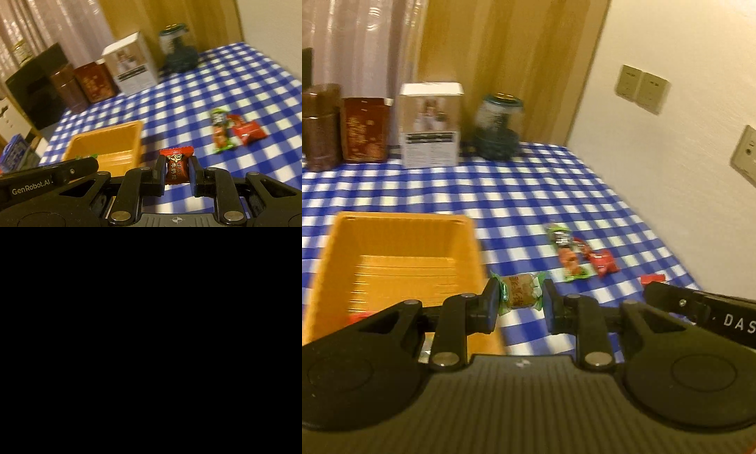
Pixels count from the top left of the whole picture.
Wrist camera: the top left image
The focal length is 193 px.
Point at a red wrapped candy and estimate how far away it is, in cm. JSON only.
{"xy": [175, 164], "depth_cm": 13.4}
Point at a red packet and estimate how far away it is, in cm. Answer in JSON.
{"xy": [249, 131], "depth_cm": 34.7}
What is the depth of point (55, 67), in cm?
86.1
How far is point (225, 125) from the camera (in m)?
0.40
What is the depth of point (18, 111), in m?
1.22
